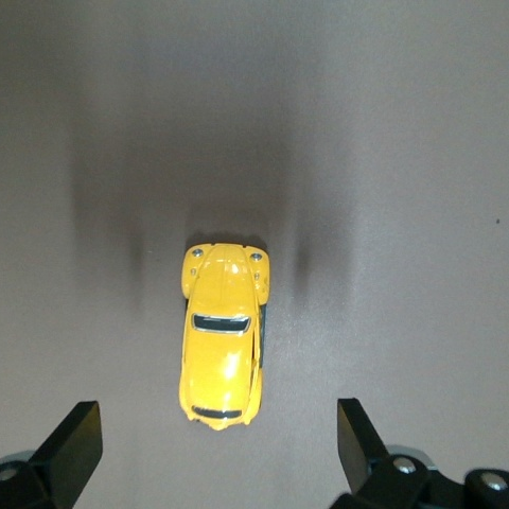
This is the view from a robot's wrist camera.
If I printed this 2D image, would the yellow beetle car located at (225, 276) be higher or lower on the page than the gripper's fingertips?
The yellow beetle car located at (225, 276) is higher in the 2D image.
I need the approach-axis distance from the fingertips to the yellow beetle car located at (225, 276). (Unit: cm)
About 3 cm, forward only.
